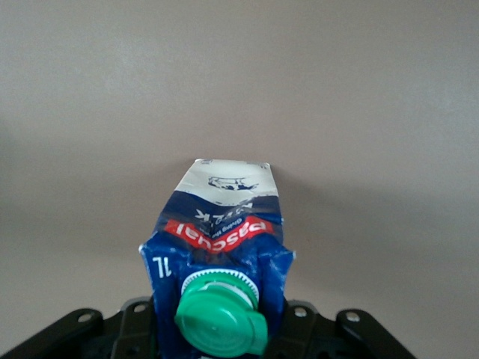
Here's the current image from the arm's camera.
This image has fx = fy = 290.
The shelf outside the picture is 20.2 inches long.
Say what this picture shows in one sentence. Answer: A blue and white 1L carton with a green cap sits between black gripper parts against a plain beige-grey background.
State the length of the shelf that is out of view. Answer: The shelf is 20.2 inches long.
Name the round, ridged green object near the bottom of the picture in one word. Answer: Cap
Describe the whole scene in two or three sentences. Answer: A crumpled dark blue carton with a white end, a red label band and a green screw cap is at the bottom centre, between the black parts of a gripper. Behind it is a plain beige-grey surface with soft shadows. Nothing else stands out in view.
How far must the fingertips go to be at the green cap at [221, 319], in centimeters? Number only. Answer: 6.2
